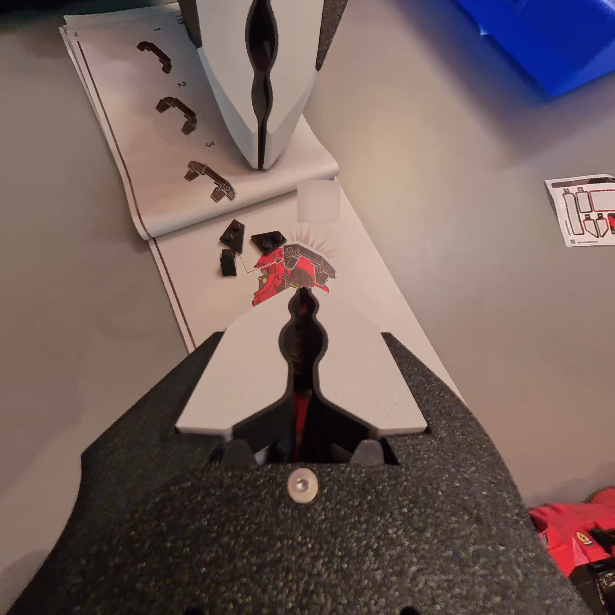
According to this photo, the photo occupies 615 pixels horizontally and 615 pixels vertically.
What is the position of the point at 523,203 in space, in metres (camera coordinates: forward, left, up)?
(0.183, -0.154, 0.074)

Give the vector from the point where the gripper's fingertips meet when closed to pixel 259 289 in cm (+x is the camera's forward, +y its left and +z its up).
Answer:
(0.8, 2.7, 0.2)

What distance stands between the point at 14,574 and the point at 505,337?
0.27 m

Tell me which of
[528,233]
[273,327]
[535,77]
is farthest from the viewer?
[535,77]

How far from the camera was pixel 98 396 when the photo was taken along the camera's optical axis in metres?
0.13

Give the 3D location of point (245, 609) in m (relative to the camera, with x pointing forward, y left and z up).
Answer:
(0.037, 0.009, -0.043)

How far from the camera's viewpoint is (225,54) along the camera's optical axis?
125mm

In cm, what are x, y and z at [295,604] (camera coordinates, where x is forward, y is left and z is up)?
(3.7, 0.2, -4.3)

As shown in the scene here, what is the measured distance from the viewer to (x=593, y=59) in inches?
6.44

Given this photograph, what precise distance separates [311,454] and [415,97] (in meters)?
0.26

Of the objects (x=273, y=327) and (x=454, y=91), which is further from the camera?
(x=454, y=91)

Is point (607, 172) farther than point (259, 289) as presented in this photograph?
Yes

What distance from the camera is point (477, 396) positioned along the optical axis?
147mm

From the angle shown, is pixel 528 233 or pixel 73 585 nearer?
pixel 73 585

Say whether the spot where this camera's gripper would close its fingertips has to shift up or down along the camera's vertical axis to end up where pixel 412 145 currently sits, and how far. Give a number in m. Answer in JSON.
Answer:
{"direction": "up", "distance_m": 0.110}

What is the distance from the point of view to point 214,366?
8.0 cm

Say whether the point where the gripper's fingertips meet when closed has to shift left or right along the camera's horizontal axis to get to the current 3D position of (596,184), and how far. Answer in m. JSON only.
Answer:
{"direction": "right", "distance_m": 0.212}

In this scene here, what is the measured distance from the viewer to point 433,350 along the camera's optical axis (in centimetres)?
15.2

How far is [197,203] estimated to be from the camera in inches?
5.95

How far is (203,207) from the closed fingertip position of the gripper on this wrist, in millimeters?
78

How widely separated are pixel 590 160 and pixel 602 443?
203mm

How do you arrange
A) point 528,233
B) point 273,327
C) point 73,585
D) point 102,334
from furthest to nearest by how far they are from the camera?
point 528,233, point 102,334, point 273,327, point 73,585

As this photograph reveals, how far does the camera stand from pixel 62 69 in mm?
180

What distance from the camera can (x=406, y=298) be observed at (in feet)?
0.52

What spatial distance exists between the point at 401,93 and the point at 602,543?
286mm

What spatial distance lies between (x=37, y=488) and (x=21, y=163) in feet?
0.61

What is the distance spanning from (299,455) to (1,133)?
0.27 metres
